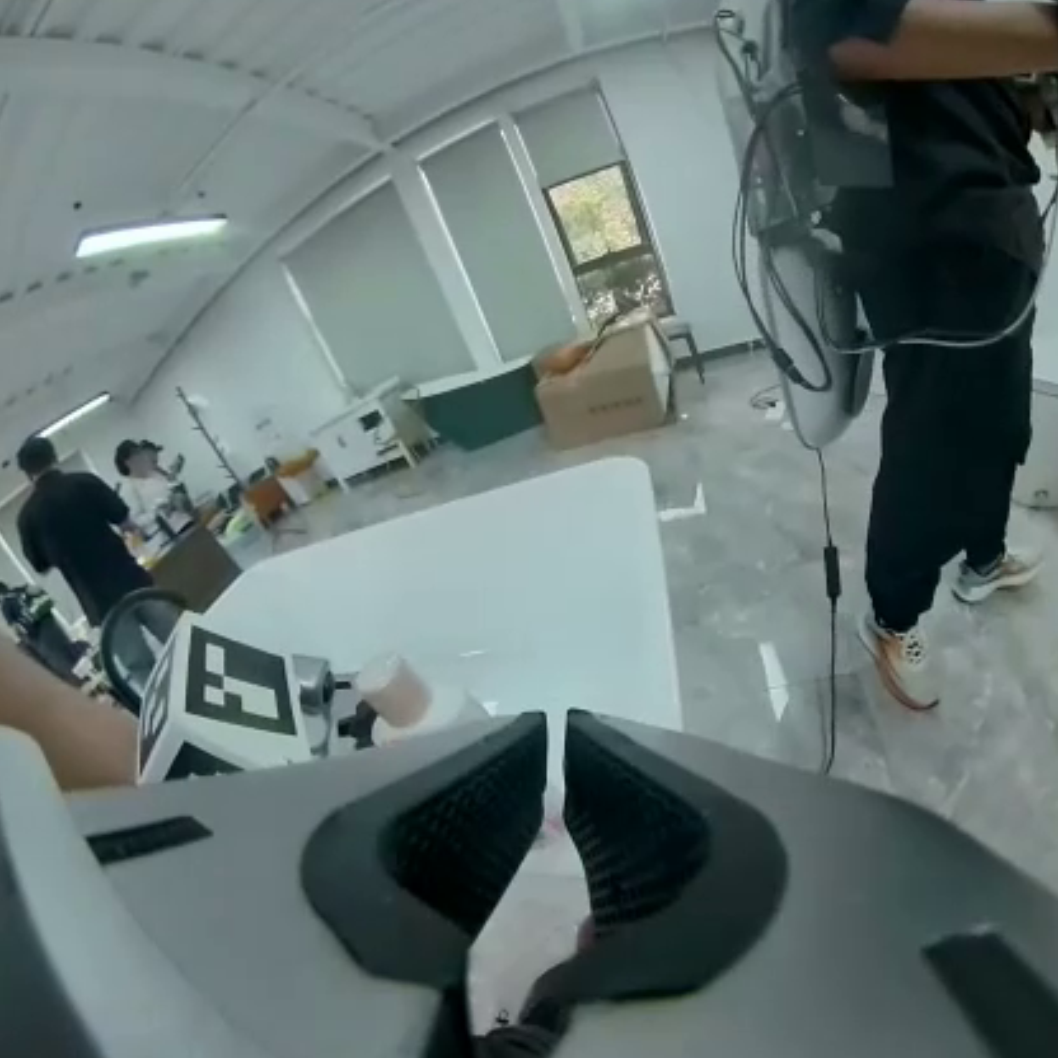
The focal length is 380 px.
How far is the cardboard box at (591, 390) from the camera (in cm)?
225.7
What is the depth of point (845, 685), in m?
0.772
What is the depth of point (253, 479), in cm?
403.5
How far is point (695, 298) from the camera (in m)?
2.927
